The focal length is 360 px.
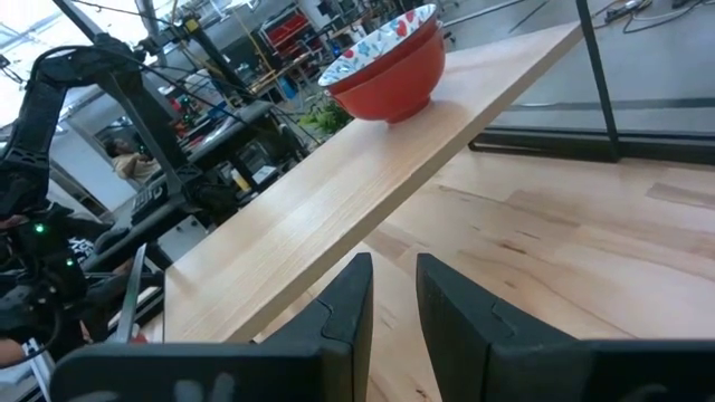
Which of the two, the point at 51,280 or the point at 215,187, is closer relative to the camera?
the point at 51,280

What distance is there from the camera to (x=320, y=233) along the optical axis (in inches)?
9.68

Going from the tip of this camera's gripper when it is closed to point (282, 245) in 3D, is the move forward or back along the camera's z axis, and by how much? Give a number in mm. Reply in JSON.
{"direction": "forward", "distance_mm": 156}

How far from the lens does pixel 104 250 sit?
1.098m

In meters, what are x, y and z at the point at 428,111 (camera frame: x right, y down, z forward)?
(0.062, -0.081, 0.321)

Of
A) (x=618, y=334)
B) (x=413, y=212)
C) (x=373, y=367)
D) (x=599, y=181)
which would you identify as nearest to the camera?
(x=618, y=334)

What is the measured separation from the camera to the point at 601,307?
25.4cm

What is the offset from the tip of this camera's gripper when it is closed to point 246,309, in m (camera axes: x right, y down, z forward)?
(-0.079, 0.047, 0.111)

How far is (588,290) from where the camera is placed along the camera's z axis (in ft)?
0.884

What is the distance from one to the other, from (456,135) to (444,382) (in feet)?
0.656

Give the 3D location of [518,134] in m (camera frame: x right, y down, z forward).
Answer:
(0.203, -0.087, 0.458)

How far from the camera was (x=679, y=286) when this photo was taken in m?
0.239

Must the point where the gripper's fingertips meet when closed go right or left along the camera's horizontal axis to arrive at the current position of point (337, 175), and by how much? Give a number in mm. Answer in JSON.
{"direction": "left", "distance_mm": 29}

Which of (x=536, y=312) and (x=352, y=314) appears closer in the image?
(x=352, y=314)

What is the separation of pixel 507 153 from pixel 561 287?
23.3cm

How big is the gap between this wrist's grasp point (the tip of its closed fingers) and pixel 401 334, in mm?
245

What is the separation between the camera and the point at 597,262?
28.3cm

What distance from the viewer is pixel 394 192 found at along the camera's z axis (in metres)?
0.240

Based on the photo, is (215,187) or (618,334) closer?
(618,334)

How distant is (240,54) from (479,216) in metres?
4.431

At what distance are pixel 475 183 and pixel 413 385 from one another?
0.864 ft

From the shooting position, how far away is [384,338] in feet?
1.104

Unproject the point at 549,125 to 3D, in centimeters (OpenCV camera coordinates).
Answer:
(23.1, -9.4, 43.7)

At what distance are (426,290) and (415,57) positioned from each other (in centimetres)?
23.1

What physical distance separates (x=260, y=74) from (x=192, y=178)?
4.046m

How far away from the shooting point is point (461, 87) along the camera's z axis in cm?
31.9

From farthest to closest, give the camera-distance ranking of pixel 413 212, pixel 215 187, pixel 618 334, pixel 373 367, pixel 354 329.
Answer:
pixel 215 187 > pixel 413 212 > pixel 373 367 > pixel 618 334 > pixel 354 329
